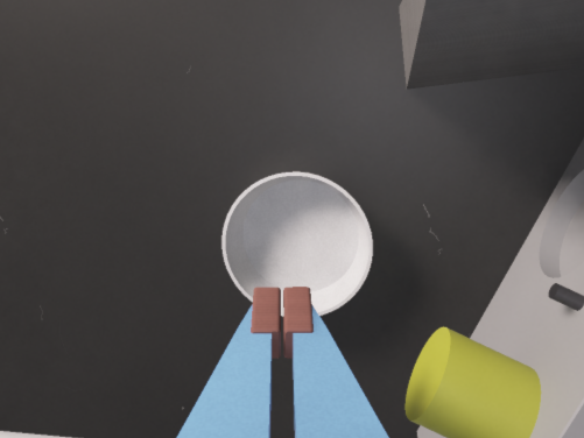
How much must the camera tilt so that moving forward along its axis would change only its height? 16 degrees
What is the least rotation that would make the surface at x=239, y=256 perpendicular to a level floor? 20 degrees
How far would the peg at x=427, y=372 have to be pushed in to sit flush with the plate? 29 millimeters
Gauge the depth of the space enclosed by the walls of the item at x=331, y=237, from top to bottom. 14 millimeters
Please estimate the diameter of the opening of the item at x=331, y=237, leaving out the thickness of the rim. 57 millimeters
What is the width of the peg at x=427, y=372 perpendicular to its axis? 31 millimeters
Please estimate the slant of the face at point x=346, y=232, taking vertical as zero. 90 degrees
